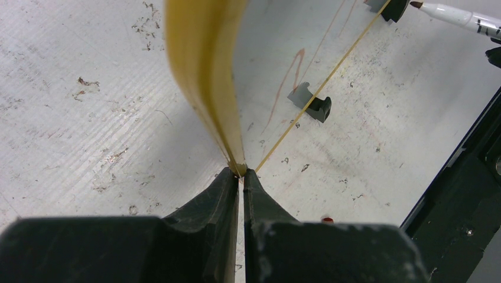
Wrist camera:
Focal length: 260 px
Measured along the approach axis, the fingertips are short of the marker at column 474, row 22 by 0.080 m.
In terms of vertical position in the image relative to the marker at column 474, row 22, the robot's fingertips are further down.
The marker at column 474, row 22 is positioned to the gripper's right.
